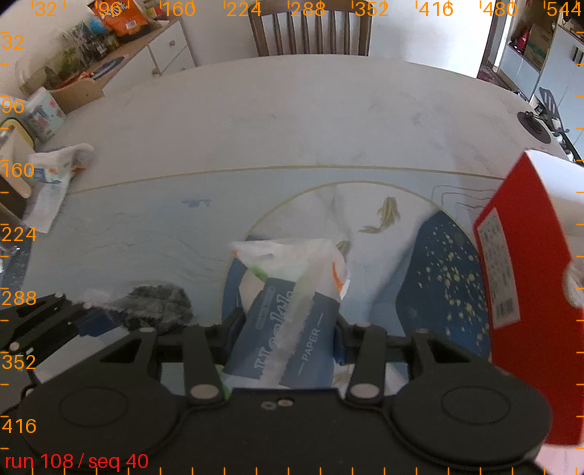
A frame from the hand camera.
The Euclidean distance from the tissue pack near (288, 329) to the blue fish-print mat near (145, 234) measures 23.0 centimetres.
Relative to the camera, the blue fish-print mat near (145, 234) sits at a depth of 26.7 centimetres.
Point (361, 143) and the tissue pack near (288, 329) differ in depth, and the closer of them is the tissue pack near (288, 329).
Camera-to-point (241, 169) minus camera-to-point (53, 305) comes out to 15.8 centimetres.
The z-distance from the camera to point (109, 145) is 35.9 centimetres.
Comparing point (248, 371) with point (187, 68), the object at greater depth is point (187, 68).
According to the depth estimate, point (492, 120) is 30.2 centimetres from the camera.
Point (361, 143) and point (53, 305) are 33.4 centimetres apart.
